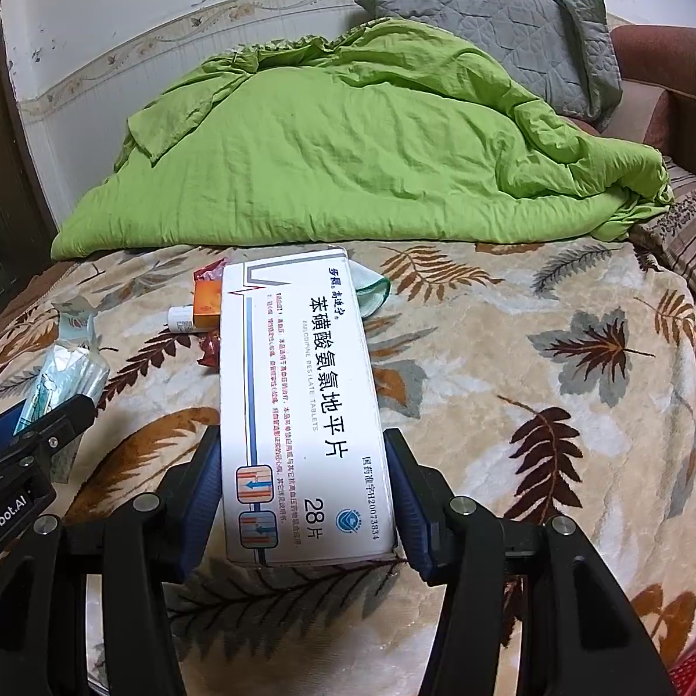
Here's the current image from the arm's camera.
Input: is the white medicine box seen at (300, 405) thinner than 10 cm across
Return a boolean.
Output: true
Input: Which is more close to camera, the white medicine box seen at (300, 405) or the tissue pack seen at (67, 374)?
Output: white medicine box
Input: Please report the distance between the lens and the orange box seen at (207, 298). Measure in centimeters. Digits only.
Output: 34.9
